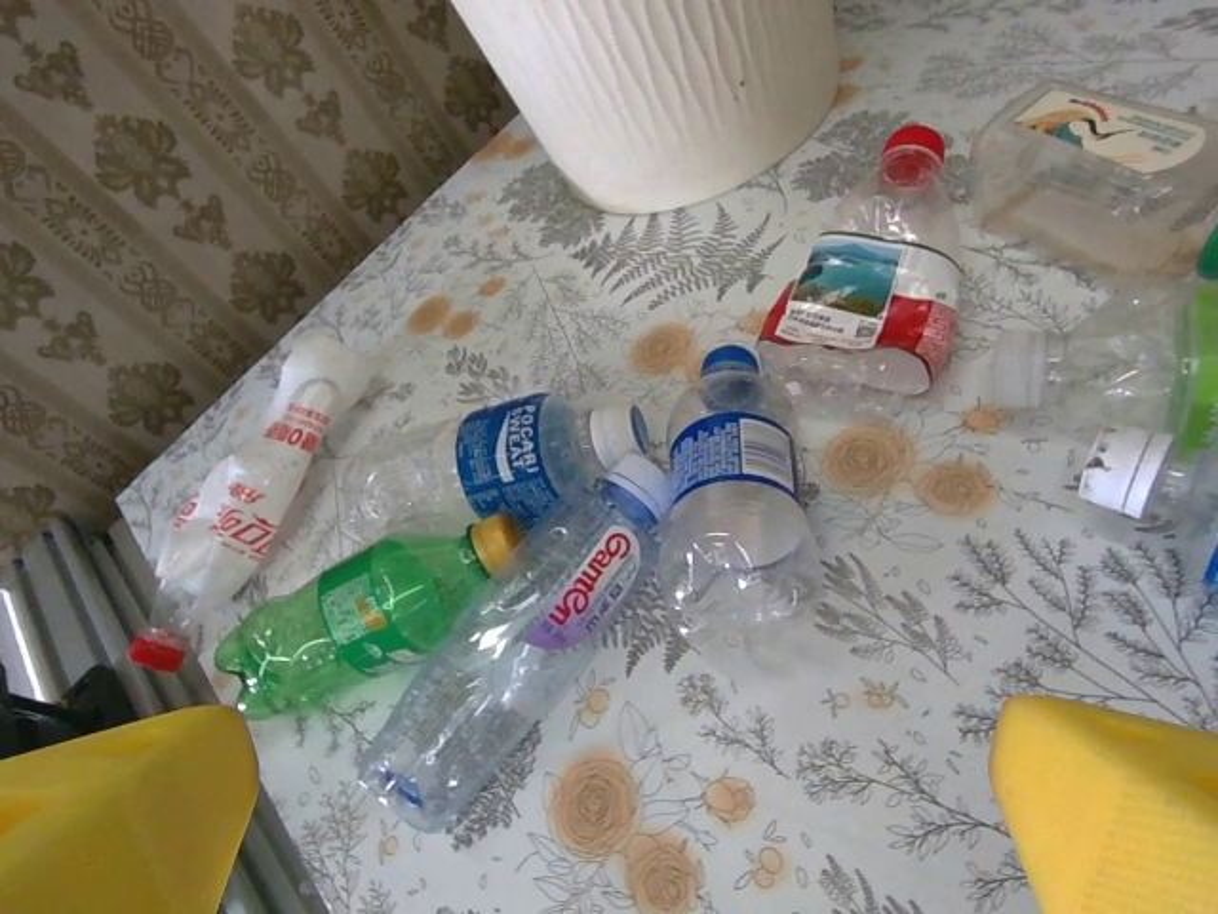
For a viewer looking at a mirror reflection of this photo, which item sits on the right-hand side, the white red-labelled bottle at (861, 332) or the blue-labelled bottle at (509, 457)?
the blue-labelled bottle

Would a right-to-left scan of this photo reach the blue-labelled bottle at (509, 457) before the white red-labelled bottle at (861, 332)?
no

